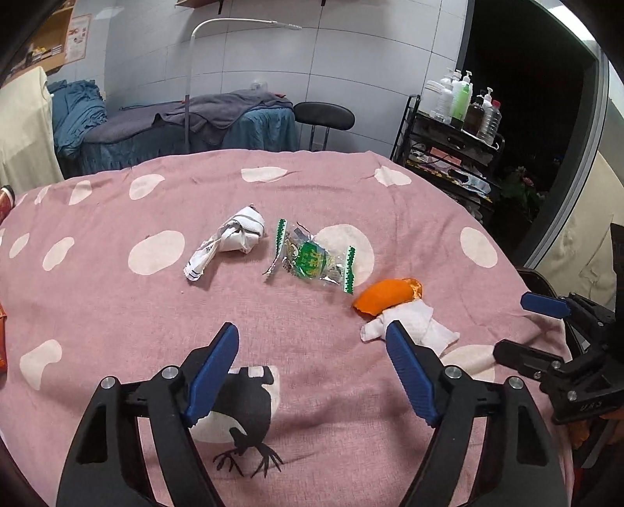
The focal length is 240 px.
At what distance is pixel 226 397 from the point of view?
10.4 cm

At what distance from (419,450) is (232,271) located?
0.197 metres

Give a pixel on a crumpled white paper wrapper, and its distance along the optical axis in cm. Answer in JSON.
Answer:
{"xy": [228, 242], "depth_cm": 19.5}

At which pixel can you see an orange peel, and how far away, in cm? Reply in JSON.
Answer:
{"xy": [384, 298], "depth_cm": 21.3}

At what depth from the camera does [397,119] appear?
104.3 cm

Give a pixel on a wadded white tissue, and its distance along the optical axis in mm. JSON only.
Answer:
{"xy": [413, 326], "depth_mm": 195}

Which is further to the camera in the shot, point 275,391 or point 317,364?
point 317,364

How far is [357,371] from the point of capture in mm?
153

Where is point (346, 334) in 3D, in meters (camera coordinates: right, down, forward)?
(0.027, 0.058, 0.185)

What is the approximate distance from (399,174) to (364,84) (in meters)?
0.999

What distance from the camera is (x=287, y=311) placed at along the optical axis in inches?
7.08

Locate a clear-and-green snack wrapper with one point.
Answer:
(314, 261)

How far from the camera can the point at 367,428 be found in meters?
0.116

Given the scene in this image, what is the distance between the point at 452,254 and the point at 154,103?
221.1 cm

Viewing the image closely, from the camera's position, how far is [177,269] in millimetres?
197

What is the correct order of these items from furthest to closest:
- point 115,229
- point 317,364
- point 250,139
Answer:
point 250,139, point 115,229, point 317,364

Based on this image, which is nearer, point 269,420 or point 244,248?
point 269,420

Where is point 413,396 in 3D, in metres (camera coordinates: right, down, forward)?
(0.039, 0.053, 0.077)

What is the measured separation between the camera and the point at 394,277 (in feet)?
0.837

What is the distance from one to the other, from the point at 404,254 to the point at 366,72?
1.181 meters

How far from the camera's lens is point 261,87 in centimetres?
110.8
